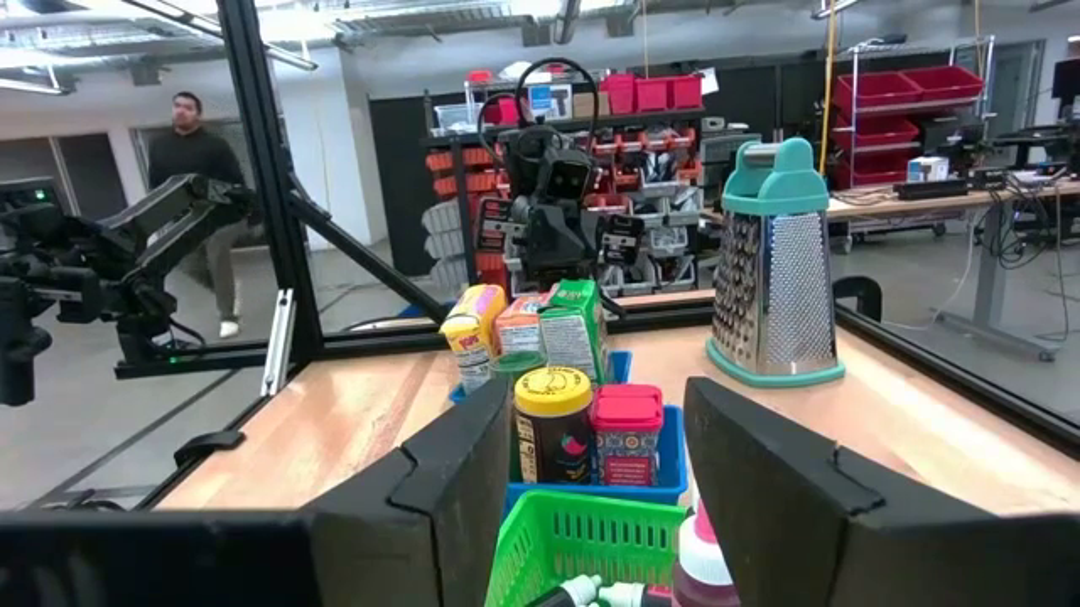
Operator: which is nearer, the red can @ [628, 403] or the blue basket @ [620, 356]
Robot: the red can
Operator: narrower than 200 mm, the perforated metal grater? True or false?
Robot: true
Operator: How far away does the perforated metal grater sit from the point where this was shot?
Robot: 550 mm
